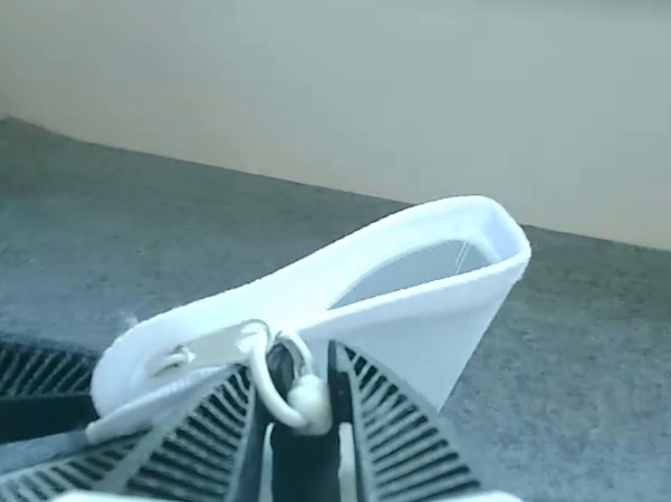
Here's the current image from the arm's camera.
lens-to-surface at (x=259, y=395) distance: 0.111 m
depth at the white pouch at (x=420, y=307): 0.160 m
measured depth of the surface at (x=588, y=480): 0.293 m
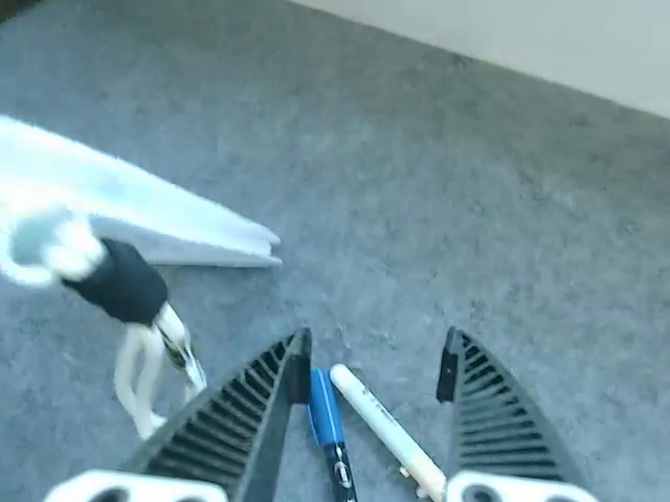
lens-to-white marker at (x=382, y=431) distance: 0.242 m
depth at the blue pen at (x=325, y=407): 0.246 m
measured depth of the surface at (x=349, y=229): 0.325 m
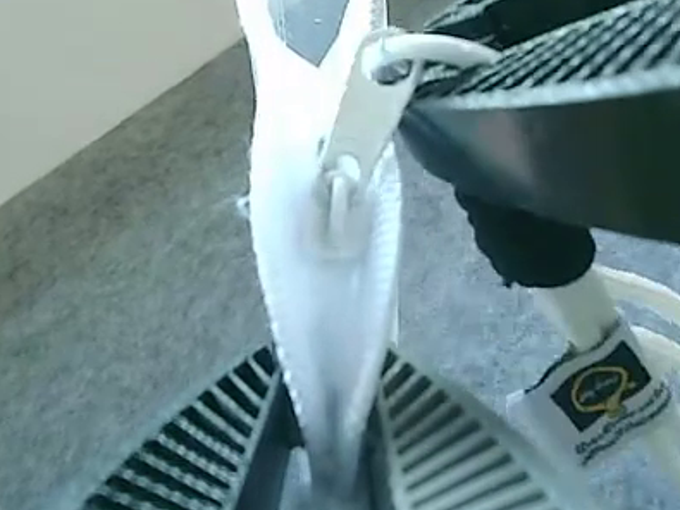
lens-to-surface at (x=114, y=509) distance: 0.091 m
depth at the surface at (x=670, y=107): 0.105 m
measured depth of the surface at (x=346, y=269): 0.135 m
